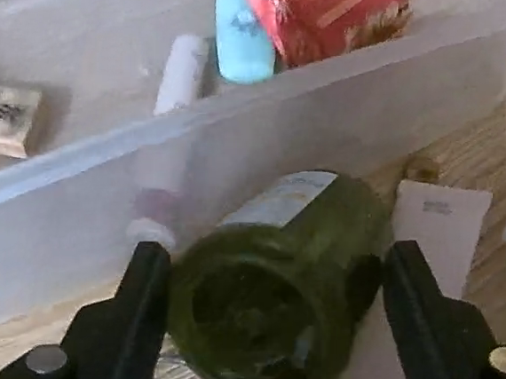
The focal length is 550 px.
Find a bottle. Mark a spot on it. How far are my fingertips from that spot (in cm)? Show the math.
Where the fingertips would meet: at (278, 260), depth ≈ 13.1 cm
Bottle: at (272, 296), depth ≈ 11.2 cm
Forward = object depth − fingertip depth = 11.2 − 13.1 = -1.9 cm
Right of the fingertips ≈ -0.1 cm
Down from the fingertips ≈ 0.3 cm
Straight-line distance = √(forward² + right² + down²) = √((-1.9)² + (-0.1)² + 0.3²) = 1.9 cm
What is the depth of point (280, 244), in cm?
10.7
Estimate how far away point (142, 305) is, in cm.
9.5
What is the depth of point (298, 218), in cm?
11.7
